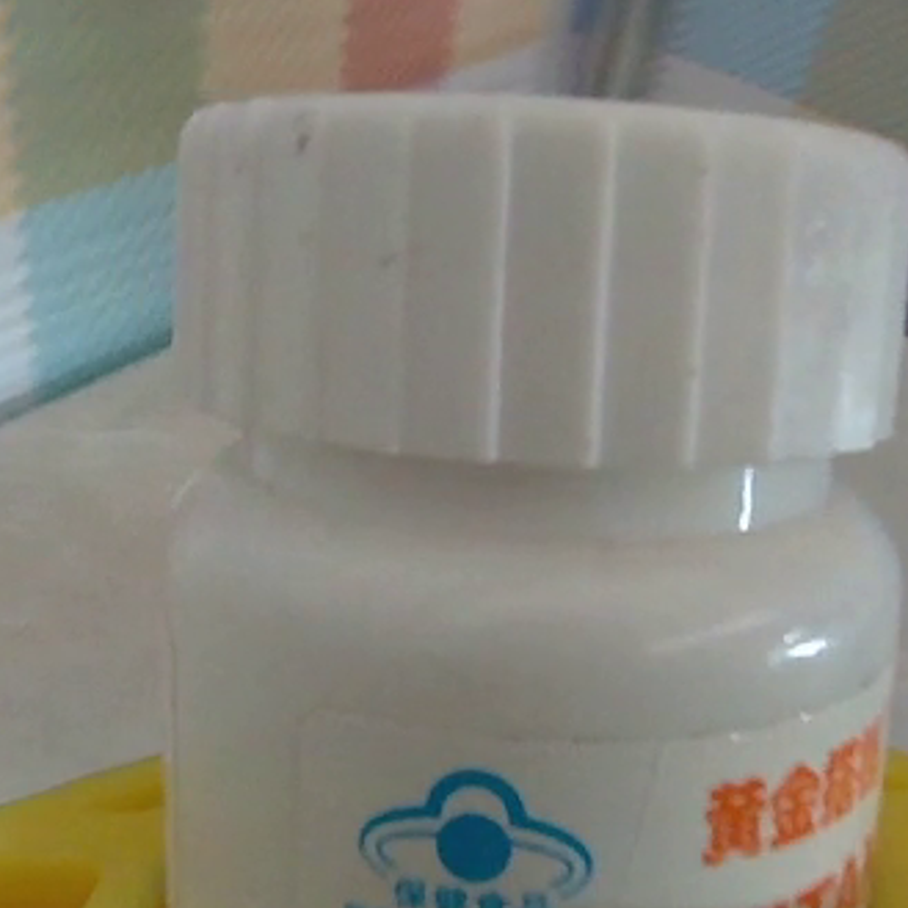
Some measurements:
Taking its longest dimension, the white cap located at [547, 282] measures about 0.040m.
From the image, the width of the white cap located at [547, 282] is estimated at 0.017m.
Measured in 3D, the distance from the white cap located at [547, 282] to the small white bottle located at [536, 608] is 0.015m.
